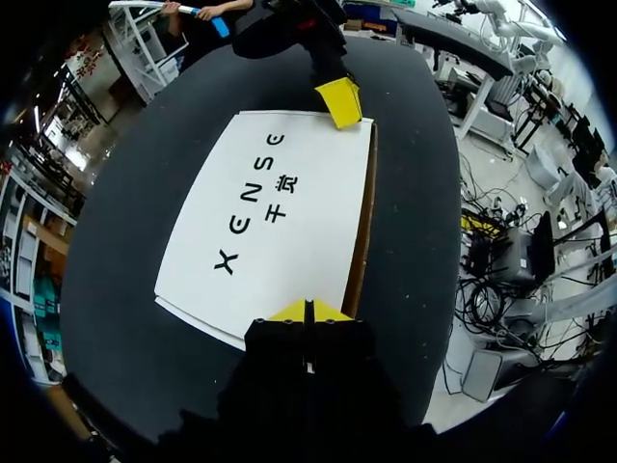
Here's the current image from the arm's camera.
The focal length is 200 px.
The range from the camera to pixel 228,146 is 16.1 centimeters.
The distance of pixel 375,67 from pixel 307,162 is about 30.0 centimeters.
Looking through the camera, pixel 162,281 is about 12.1 centimeters away.
